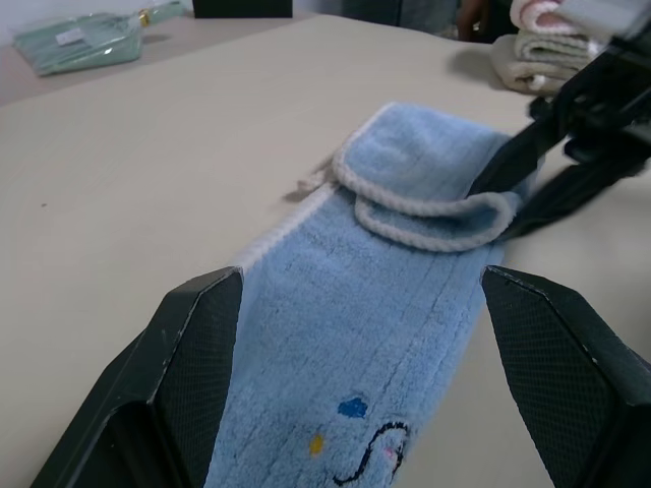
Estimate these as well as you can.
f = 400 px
Question: Please determine how far apart the point at [587, 465] and the point at [507, 327] are. Give it in centimetres. Digits only.
Answer: 3.3

Question: Is the point at [507, 327] farther from the camera than the point at [572, 358], or is it the other way around?
Answer: point at [507, 327]

Question: How far apart are the point at [213, 401] and the point at [572, 358] in real space, point to point, in centimetres? Digits only.
Answer: 6.5

Question: Would you say the point at [308, 294] sits under 30 cm away from the camera? Answer yes or no.
Answer: yes

Question: the depth at the point at [587, 465], in centimetres? Digits only.
Answer: 6.3

Question: Determine whether the point at [213, 401] is located at a distance greater than 10 cm from the camera. Answer yes or no.
Answer: no

Question: In this picture, how far from the camera is the point at [548, 120], in centimetres? Digits only.
Answer: 22.9

